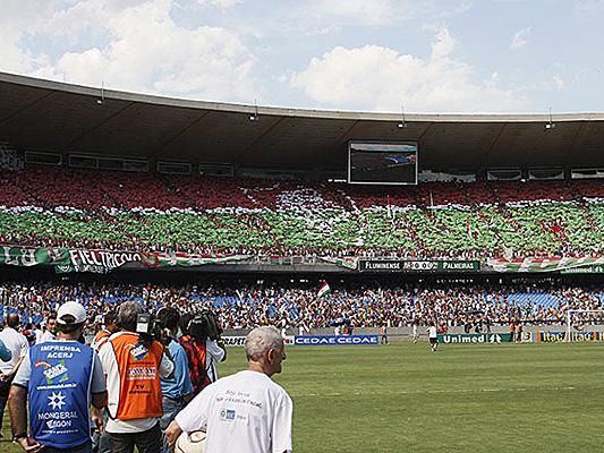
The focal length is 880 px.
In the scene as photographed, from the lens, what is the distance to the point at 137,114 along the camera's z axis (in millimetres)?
52633

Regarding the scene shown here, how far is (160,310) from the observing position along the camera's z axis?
29.8 feet

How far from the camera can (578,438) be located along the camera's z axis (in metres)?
12.9

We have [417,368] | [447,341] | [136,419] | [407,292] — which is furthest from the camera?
[407,292]

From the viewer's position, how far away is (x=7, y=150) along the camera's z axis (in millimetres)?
57074

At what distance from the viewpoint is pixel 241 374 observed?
5.15 m

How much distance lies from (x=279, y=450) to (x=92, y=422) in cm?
337

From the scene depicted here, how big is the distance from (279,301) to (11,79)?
19.2m

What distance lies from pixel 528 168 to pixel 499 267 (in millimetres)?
15643

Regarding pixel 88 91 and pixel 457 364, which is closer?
pixel 457 364

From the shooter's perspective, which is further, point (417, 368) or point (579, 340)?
point (579, 340)

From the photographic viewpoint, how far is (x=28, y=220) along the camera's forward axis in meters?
51.3

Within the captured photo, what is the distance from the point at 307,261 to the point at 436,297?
834 centimetres

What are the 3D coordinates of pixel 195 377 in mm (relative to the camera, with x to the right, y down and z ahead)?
(-1081, 1535, 8953)

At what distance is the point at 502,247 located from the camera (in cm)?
5813

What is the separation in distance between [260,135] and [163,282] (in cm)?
1195

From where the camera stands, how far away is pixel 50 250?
155 ft

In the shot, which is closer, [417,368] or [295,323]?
[417,368]

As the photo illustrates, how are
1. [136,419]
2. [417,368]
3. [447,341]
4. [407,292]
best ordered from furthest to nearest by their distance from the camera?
1. [407,292]
2. [447,341]
3. [417,368]
4. [136,419]

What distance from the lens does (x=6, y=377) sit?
1278cm

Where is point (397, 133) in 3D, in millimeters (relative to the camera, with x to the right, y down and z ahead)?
(6394, -6278, 59144)

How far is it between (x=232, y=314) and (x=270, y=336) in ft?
145

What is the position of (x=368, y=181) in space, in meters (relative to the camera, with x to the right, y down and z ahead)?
(4.62, -3.09, 60.87)
